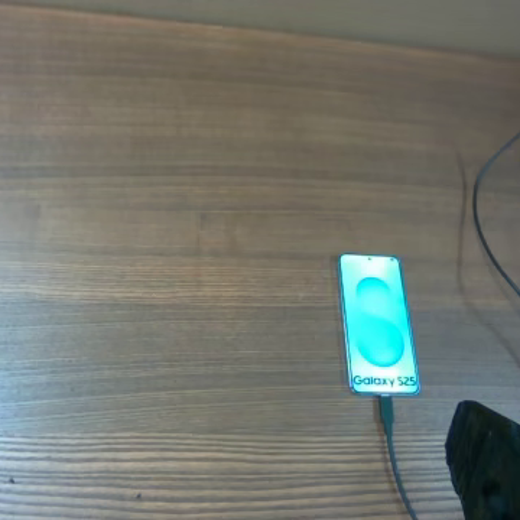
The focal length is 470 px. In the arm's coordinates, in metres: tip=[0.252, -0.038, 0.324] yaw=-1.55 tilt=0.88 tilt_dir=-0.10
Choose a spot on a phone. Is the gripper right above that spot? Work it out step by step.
Phone: pixel (374, 308)
Where the gripper would land: (164, 457)
Gap right in the image ≈ 0.207 m
Gap up in the image ≈ 0.144 m
Image right, in the arm's axes = (cos(yaw), sin(yaw)) = (cos(-1.55), sin(-1.55)) = (0.021, -1.000)
Image up, in the arm's axes = (-sin(yaw), cos(yaw)) = (1.000, 0.021)
Move = gap right × image right + gap up × image up = 0.207 × (0.021, -1.000) + 0.144 × (1.000, 0.021) = (0.148, -0.204) m
Target = tip + move = (0.252, -0.038) + (0.148, -0.204) = (0.400, -0.242) m
Distance to move = √(0.148² + (-0.204)²) = 0.252 m
Lined up (within 0.02 m)? 0.252 ≥ 0.02, so no
